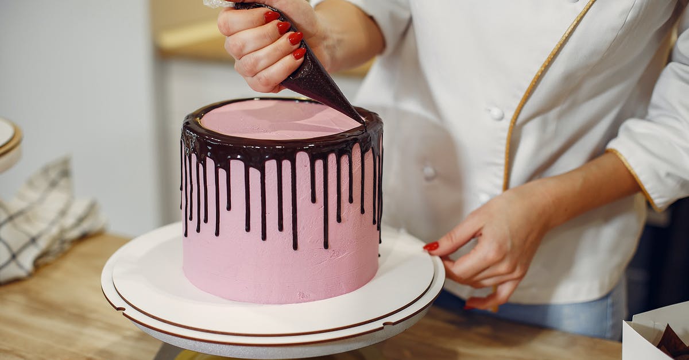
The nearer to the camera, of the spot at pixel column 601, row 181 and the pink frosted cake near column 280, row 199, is the pink frosted cake near column 280, row 199.
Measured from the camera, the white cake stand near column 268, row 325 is 29.7 in away.
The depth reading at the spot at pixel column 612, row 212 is 40.3 in.
